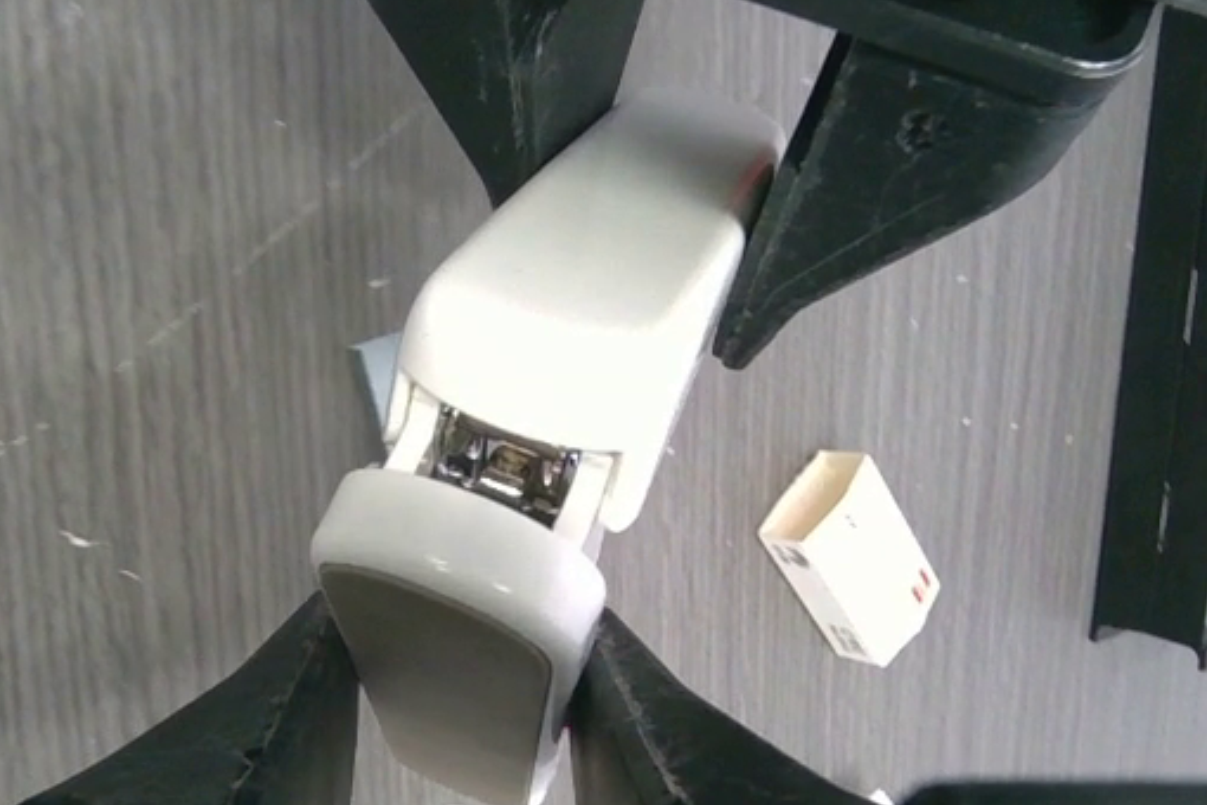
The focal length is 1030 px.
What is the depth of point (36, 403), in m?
0.163
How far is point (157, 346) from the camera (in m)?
0.172
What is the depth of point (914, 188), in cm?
10.0
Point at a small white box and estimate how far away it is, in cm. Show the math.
Location: (841, 545)
Edges: (799, 594), (905, 523)
Apparent span = √((905 - 799)² + (594 - 523)²) = 128 px
Physical span ≈ 3.4 cm
Depth = focal length · physical span / apparent span = 1030 · 3.4 / 128 = 27.4 cm
